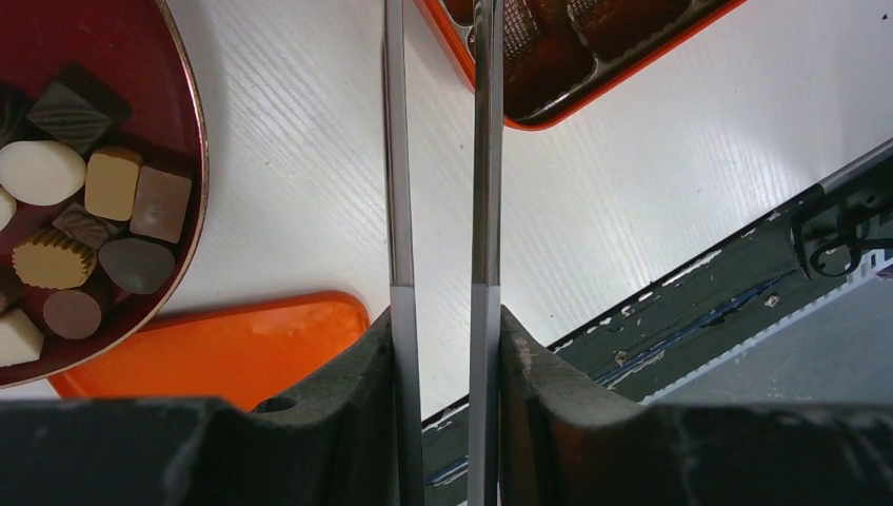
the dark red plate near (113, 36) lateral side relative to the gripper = Left.
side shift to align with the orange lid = 136 mm to the left.
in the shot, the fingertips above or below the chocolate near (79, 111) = Below.
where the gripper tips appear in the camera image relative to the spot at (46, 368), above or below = Above.
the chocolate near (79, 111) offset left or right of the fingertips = 150 mm to the left.
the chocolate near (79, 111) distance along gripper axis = 82 mm.
